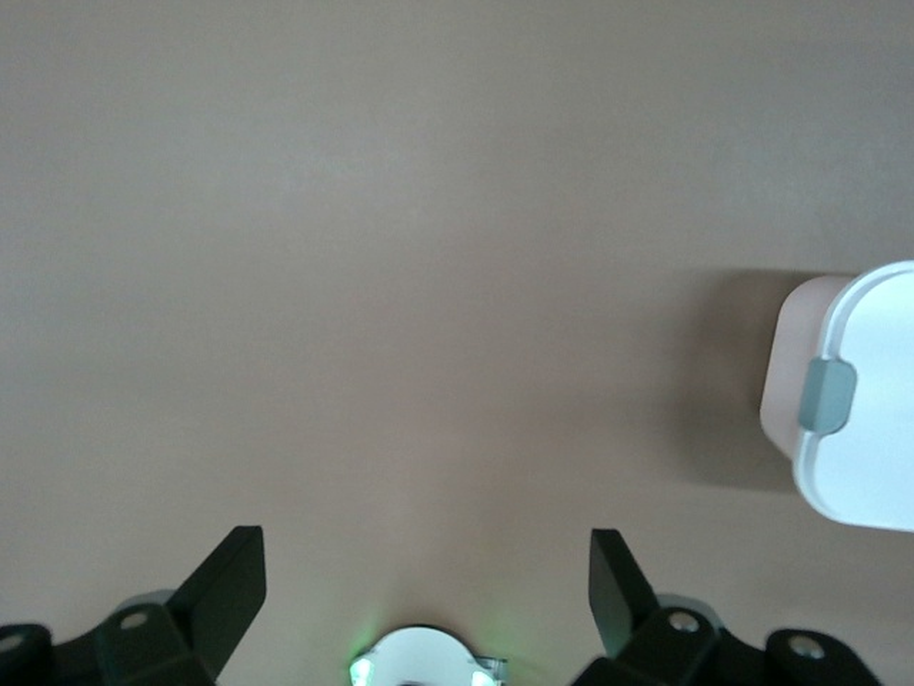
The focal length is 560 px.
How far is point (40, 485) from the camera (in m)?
0.712
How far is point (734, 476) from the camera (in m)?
0.649
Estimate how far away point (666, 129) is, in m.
0.576
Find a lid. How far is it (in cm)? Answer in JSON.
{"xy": [854, 453], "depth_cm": 47.7}
